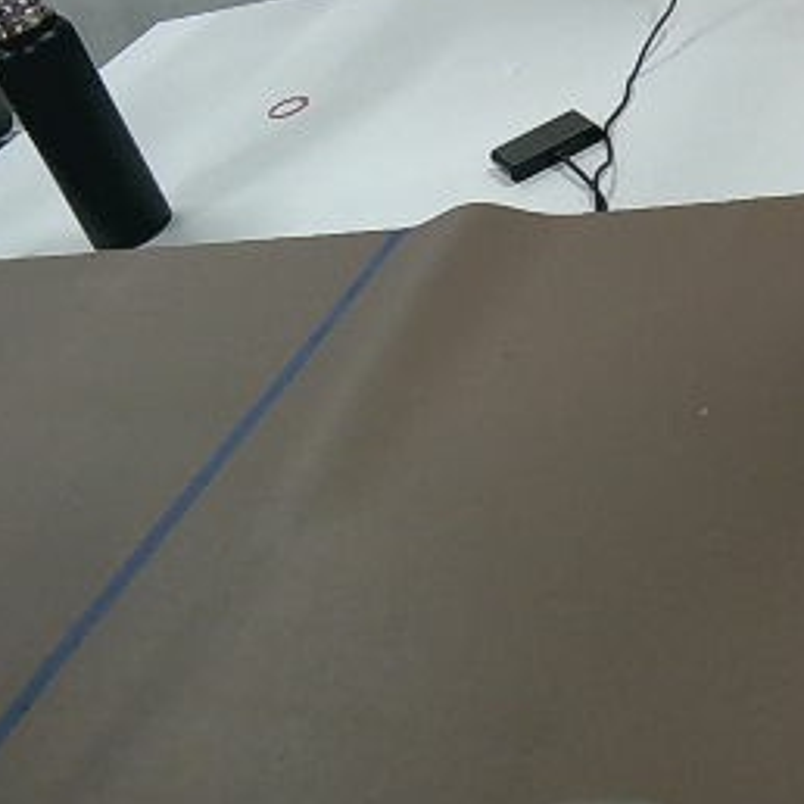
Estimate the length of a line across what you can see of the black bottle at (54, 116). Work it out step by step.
True size ≈ 6.7 cm
Edge pixels: (28, 131), (105, 89)
Apparent size = √((105 − 28)² + (131 − 89)²) = 88 px
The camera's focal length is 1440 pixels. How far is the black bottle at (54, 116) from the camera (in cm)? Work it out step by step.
Distance = focal length × true size ÷ apparent size = 1440 × 6.7 ÷ 88 = 109.6 cm
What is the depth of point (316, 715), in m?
0.498
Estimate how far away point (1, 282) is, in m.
0.924
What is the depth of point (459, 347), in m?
0.660
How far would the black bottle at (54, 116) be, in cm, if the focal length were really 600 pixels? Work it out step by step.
Distance = focal length × true size ÷ apparent size = 600 × 6.7 ÷ 88 = 45.7 cm
